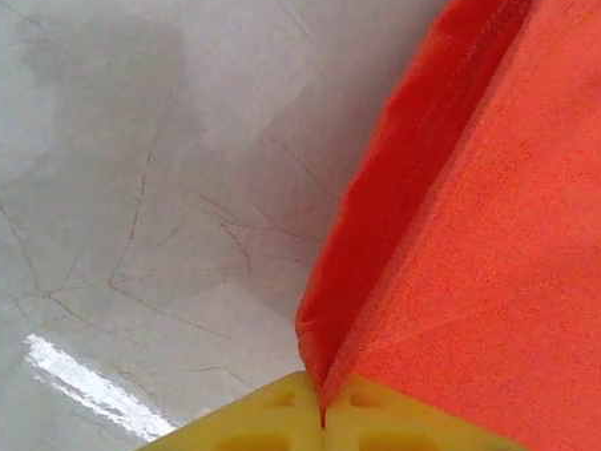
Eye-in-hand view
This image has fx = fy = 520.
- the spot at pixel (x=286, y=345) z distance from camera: 14 cm
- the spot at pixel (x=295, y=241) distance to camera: 14 cm
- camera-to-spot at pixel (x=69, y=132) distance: 11 cm
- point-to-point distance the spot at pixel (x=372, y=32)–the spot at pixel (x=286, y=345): 9 cm
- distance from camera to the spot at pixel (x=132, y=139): 12 cm
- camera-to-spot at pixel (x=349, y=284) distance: 12 cm
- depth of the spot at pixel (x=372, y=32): 13 cm
